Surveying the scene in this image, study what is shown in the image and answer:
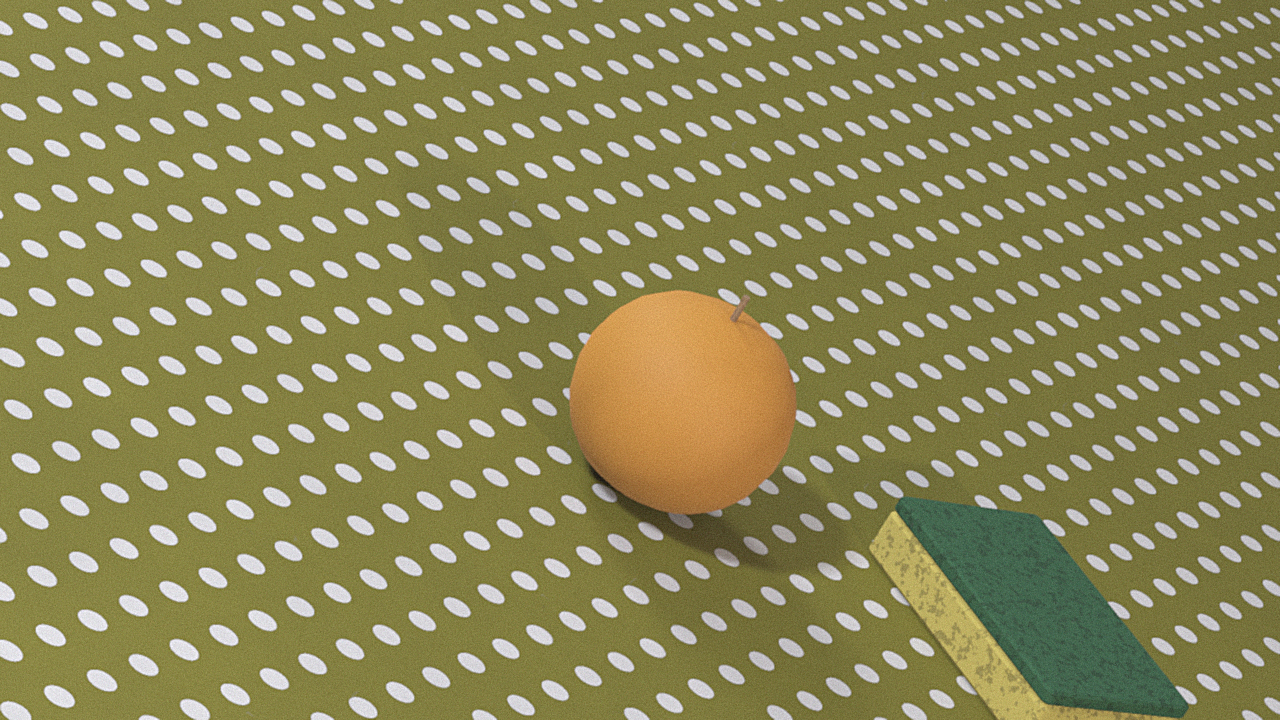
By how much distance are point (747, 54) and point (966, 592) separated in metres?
0.44

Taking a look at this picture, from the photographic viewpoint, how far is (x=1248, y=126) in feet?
7.93

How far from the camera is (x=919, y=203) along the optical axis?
213.4 cm

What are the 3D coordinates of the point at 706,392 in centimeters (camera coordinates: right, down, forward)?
(2.3, 1.1, 173.7)

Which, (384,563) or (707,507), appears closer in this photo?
(384,563)

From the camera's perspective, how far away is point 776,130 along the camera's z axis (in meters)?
2.12

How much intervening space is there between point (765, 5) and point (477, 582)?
24.16 inches

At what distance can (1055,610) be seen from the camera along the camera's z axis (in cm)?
181.2

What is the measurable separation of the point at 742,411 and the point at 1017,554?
14.7cm

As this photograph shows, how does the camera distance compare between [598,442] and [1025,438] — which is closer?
[598,442]

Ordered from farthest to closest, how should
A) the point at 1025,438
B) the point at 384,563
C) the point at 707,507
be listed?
the point at 1025,438, the point at 707,507, the point at 384,563

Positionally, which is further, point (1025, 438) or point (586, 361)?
point (1025, 438)

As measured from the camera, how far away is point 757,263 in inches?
78.75

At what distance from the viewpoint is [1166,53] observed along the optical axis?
96.22 inches

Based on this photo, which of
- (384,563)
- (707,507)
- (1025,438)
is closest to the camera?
(384,563)

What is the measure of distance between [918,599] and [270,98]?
0.31 m

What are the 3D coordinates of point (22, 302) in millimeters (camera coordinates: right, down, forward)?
(-204, -19, 1679)

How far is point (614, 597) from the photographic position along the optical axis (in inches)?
67.46

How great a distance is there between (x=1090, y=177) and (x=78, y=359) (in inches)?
27.93

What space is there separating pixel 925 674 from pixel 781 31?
1.664 ft

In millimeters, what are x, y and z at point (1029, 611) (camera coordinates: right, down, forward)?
(138, 89, 1801)

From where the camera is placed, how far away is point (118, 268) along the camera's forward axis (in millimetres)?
1732

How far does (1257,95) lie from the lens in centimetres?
245.9
